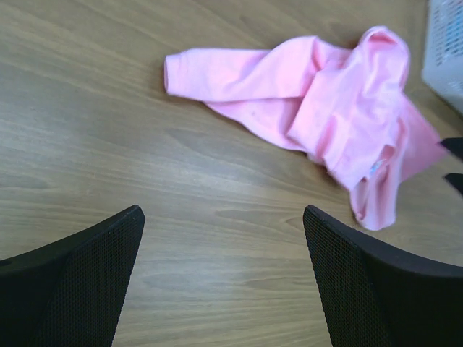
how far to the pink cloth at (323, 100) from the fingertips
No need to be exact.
Approximately 24 centimetres
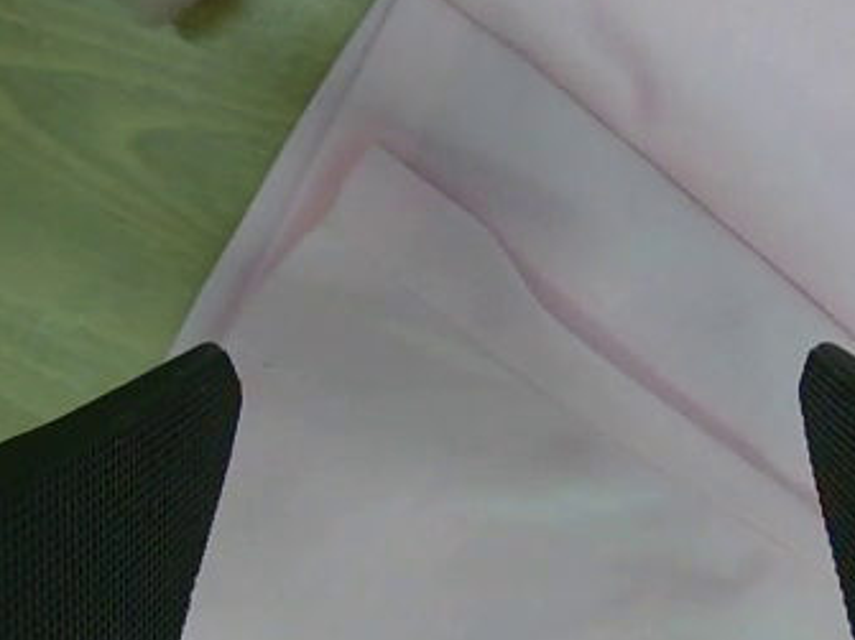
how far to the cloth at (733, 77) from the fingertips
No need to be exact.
Approximately 9 centimetres
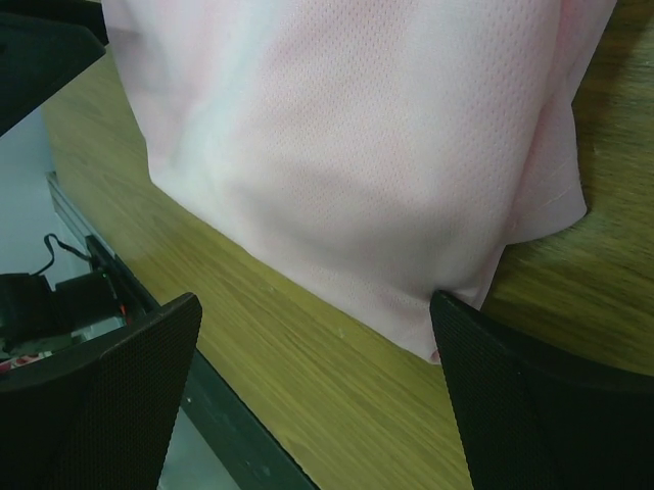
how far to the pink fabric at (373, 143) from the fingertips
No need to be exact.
Approximately 6 centimetres
